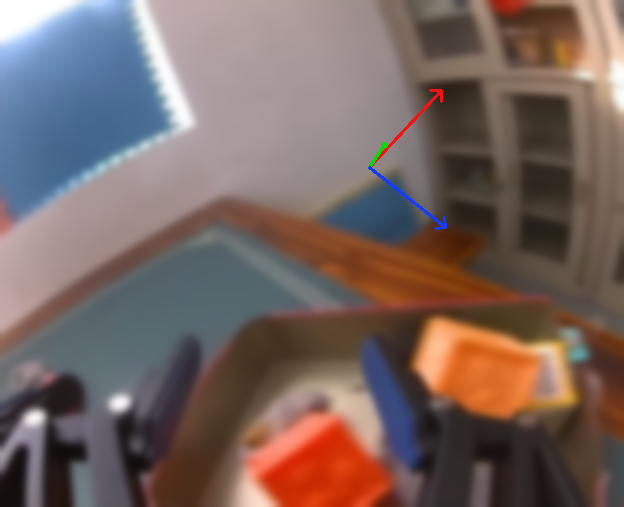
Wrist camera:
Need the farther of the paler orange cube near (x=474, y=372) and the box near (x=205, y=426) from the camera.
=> the box
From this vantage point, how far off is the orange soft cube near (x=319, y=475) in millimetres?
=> about 121 mm
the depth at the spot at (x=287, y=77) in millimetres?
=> about 895 mm
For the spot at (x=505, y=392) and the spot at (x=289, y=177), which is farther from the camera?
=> the spot at (x=289, y=177)
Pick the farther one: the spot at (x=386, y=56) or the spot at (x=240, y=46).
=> the spot at (x=386, y=56)
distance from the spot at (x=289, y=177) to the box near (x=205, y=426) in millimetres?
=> about 882 mm
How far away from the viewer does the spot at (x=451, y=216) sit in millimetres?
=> about 1518 mm
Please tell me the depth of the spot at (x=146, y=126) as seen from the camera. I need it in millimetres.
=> about 717 mm
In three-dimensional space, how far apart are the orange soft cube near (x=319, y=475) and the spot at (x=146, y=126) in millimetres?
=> about 871 mm
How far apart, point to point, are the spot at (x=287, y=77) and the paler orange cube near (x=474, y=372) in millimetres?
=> about 997 mm
